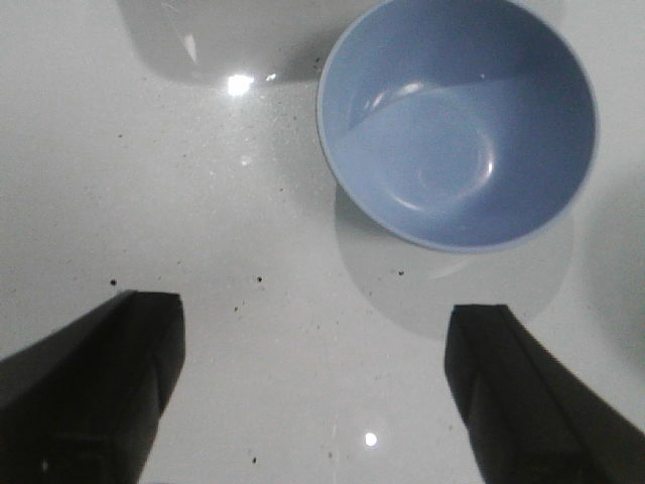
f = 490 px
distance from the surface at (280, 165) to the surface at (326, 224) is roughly 0.04 metres
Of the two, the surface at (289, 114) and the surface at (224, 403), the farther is the surface at (289, 114).
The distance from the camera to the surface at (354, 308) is 0.27 metres.
